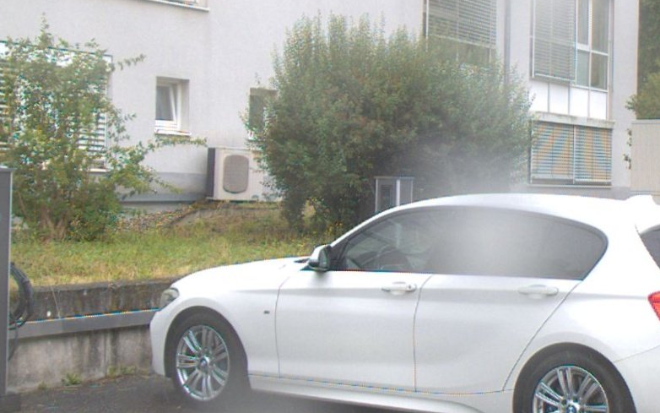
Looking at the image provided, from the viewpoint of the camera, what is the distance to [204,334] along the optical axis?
9003 millimetres

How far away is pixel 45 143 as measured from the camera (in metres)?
14.3

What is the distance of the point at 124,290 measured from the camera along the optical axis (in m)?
10.4

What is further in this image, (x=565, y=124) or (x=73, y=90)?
(x=565, y=124)

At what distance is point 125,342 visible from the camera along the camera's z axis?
10.4 m

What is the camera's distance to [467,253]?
7978 millimetres

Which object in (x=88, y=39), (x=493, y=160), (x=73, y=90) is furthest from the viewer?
(x=88, y=39)

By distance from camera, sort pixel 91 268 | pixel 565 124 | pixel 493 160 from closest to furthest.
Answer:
pixel 91 268 < pixel 493 160 < pixel 565 124

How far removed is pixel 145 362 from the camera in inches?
415

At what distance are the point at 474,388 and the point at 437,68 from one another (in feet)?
28.2

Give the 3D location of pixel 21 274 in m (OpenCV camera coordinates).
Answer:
(-2.36, 0.50, 10.80)

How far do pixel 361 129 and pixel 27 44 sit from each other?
174 inches

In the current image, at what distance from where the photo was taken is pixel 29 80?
577 inches

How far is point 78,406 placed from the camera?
915 cm

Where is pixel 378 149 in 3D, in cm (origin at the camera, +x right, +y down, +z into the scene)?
(56, -61, 1560)

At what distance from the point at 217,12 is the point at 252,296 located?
11.4 meters

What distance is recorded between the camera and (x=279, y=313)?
862cm

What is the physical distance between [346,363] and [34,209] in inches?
282

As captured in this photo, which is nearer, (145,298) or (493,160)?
(145,298)

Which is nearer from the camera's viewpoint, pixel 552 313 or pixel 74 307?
pixel 552 313

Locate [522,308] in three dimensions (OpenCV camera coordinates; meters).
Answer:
(1.09, 0.55, 7.63)

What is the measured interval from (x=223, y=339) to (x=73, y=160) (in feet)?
19.9

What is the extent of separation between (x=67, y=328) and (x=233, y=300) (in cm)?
163
